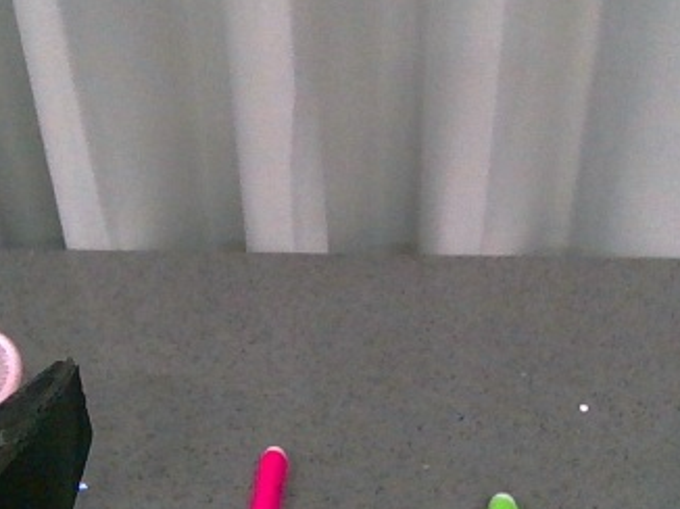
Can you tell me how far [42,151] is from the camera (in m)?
0.67

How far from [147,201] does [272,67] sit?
0.554ft

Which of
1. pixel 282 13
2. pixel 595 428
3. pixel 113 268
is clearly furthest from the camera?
pixel 113 268

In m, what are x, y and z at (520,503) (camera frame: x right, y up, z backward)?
(0.095, -0.132, -0.447)

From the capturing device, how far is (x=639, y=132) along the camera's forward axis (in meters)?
0.61

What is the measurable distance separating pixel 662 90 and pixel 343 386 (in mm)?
308

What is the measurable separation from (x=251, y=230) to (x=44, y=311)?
0.555 feet

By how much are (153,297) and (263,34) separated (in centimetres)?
20.6

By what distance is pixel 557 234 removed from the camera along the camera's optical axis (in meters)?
0.71

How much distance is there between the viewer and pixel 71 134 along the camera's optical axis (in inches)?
23.77

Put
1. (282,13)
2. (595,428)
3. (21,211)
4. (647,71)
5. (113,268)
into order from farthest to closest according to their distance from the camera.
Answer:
(21,211) > (113,268) > (647,71) > (282,13) > (595,428)

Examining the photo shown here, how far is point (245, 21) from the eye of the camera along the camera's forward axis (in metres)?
0.56

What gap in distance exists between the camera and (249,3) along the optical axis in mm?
550

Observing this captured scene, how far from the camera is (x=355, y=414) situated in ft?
1.65

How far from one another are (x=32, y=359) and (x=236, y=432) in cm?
15.9

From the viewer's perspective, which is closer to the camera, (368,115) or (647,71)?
(647,71)

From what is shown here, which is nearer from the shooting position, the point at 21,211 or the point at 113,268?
the point at 113,268

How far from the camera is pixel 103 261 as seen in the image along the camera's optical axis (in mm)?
650

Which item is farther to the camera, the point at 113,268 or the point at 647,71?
the point at 113,268

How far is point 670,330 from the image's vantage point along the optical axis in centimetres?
56.5

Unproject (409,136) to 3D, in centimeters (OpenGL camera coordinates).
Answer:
(5.5, 9.4, -65.7)

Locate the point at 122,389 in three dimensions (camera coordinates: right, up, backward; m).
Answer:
(-0.137, -0.084, -0.529)

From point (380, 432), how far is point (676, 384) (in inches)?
7.46
